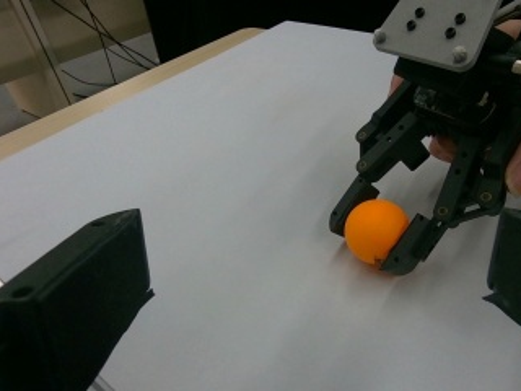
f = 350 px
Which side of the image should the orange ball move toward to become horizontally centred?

left

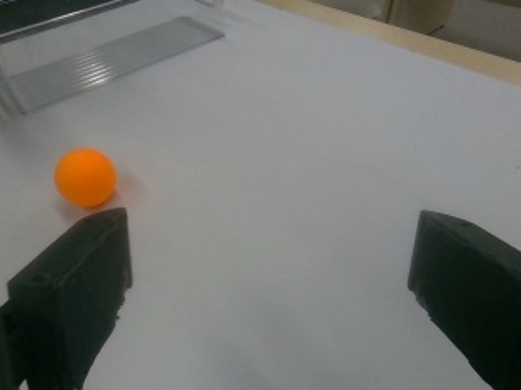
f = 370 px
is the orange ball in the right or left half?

left

